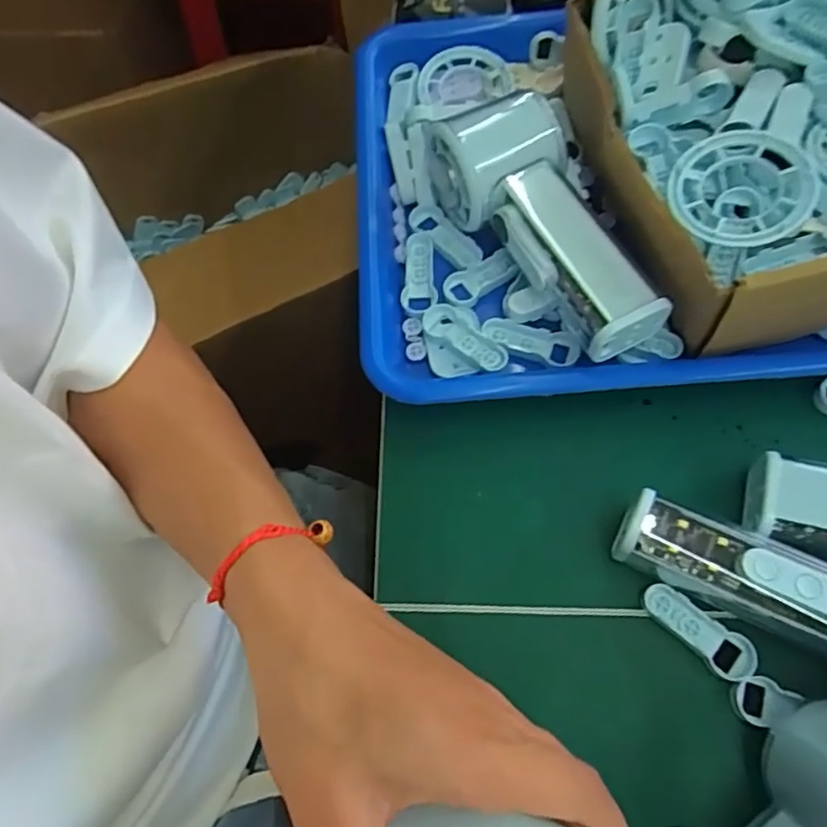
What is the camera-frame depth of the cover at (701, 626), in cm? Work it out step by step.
Opposite edges: (643, 595), (755, 673)
Physical size parallel to the image plane ≈ 6.0 cm
Size in pixels = sqrt((755 - 643)^2 + (673 - 595)^2) = 136 px
Focal length ≈ 620 px
Distance = focal length * physical size / size in pixels = 620 * 6.0 / 136 = 27.4 cm
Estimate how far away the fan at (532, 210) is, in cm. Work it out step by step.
Opposite edges: (466, 110), (615, 356)
Physical size parallel to the image plane ≈ 14.7 cm
Size in pixels = sqrt((615 - 466)^2 + (356 - 110)^2) = 288 px
Distance = focal length * physical size / size in pixels = 620 * 14.7 / 288 = 31.6 cm
